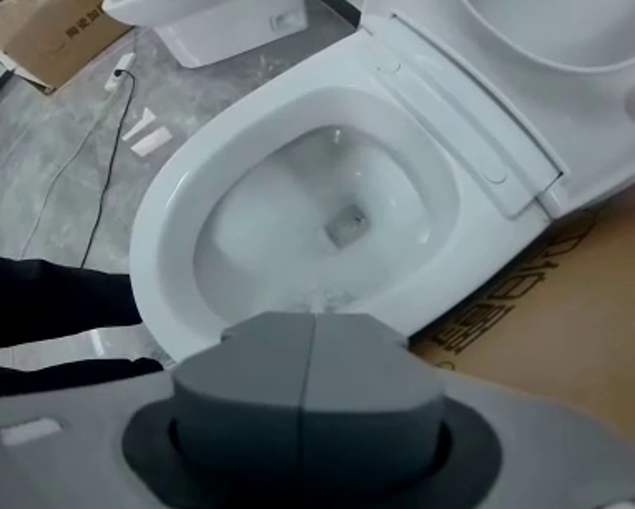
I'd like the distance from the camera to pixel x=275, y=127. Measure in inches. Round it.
roughly 12in
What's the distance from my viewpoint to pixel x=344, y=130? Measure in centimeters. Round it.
roughly 38cm
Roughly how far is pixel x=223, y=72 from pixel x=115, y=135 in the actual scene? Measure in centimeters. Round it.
roughly 53cm
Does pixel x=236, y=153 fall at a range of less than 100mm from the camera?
no
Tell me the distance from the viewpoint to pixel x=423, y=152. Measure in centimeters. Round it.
roughly 31cm
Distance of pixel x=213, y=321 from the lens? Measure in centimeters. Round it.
roughly 29cm
